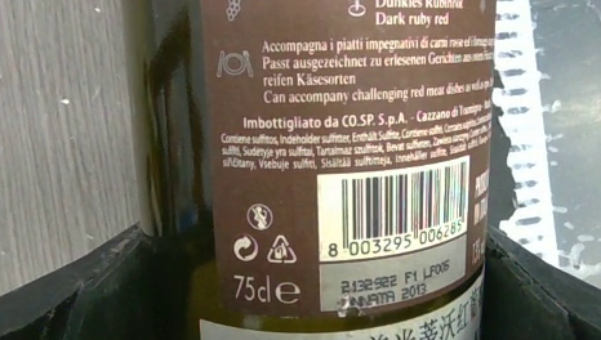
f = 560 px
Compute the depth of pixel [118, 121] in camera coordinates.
28.9 centimetres

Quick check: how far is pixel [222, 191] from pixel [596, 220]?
30.8 centimetres

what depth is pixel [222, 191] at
8.8 centimetres

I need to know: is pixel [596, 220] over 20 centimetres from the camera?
Yes

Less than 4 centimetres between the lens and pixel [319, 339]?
No

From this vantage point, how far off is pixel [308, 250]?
8.7 centimetres

